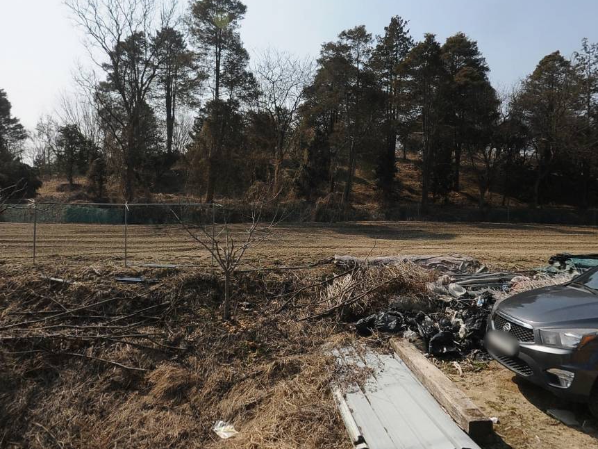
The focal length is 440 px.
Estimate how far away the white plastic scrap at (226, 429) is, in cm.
549.8
